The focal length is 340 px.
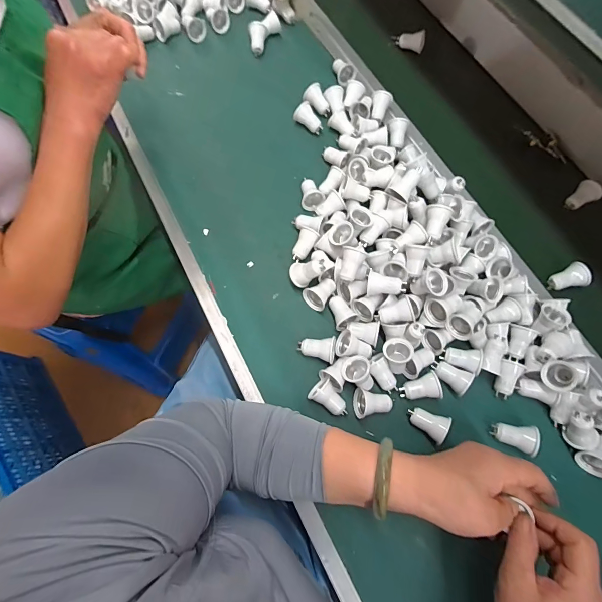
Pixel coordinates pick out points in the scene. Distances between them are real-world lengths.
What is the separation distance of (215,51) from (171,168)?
26.6cm

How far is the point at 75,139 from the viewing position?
0.359 meters

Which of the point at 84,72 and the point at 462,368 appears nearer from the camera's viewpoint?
the point at 84,72

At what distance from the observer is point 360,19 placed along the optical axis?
707 millimetres

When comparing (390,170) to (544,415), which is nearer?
(544,415)

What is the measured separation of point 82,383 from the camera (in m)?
1.294

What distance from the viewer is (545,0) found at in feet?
2.272

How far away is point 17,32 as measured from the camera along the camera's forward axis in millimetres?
344

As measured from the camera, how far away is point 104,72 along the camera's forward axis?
34.9 centimetres

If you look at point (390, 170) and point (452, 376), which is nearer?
point (452, 376)

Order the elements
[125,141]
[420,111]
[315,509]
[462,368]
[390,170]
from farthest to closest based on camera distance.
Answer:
1. [420,111]
2. [125,141]
3. [390,170]
4. [462,368]
5. [315,509]

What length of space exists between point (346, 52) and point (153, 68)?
34.4cm

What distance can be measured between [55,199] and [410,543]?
1.725 ft

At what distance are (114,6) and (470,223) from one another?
0.708 meters

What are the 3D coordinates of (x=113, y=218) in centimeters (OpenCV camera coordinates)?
(-28.0, -12.3, 50.9)

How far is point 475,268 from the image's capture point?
0.462 metres

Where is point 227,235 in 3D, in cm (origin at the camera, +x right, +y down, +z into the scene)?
(-10.5, -9.4, 49.0)

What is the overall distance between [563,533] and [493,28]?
0.734 metres

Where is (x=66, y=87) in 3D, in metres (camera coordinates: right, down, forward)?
(-0.236, -0.215, 0.343)

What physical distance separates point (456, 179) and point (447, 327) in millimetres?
214

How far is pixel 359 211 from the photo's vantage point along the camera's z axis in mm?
462

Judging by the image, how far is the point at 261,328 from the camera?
1.491 feet

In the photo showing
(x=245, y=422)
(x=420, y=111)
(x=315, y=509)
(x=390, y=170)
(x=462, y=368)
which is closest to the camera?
(x=245, y=422)
